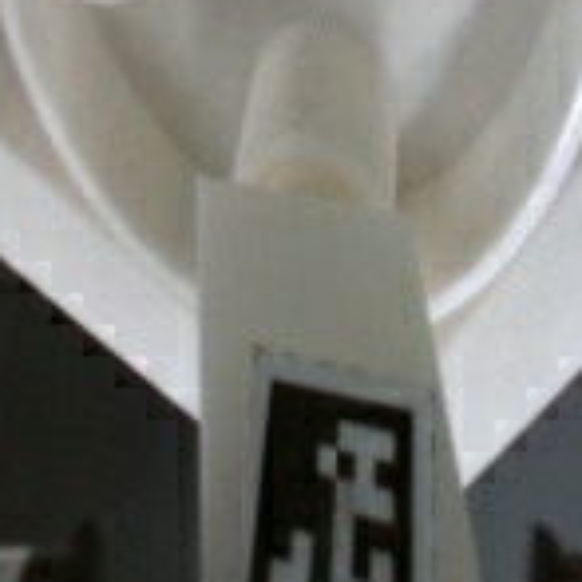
Input: Report the depth value at the spot at pixel (310, 176).
Output: 0.095 m
Input: What distance is the spot at pixel (108, 453) from the camera at?
Output: 0.218 m
Input: Tell me by how much the spot at pixel (164, 433) is farther from the camera than the spot at pixel (314, 496).
Output: 0.137 m
Input: Need depth of the spot at pixel (176, 203) from the camera.
Output: 0.136 m
Input: Based on this photo, what's the distance between the spot at pixel (314, 496) and the spot at pixel (310, 176)?
Output: 0.034 m
